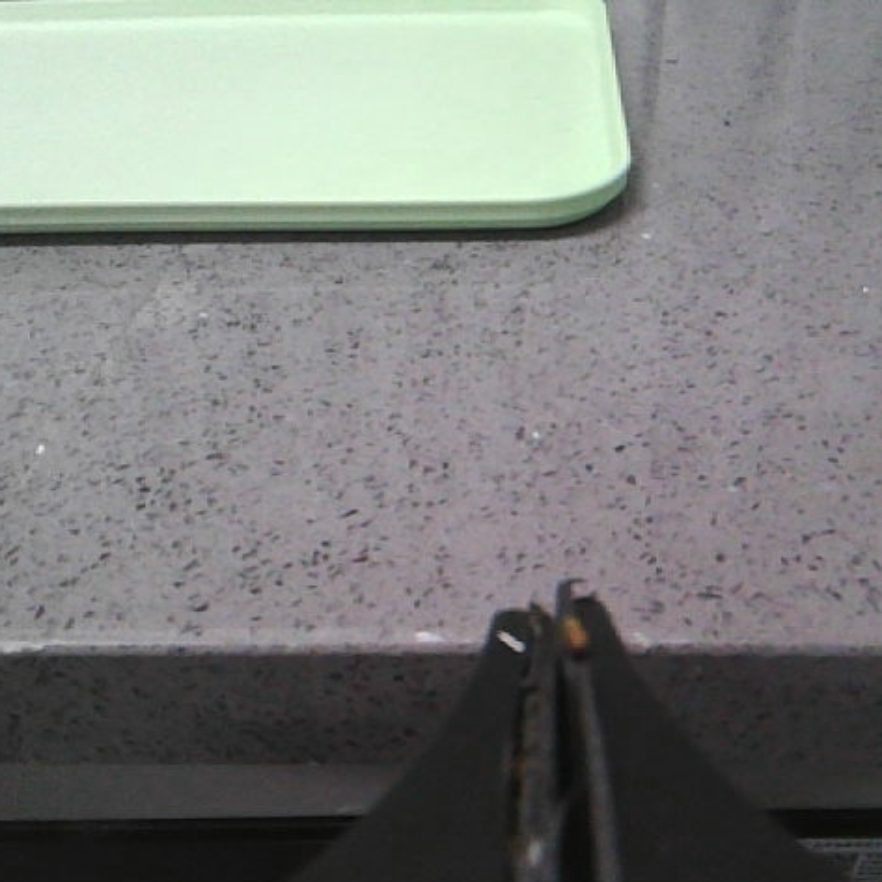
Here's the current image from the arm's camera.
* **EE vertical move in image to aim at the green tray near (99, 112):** Up
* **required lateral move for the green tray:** Left
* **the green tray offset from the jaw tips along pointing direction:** 12 in
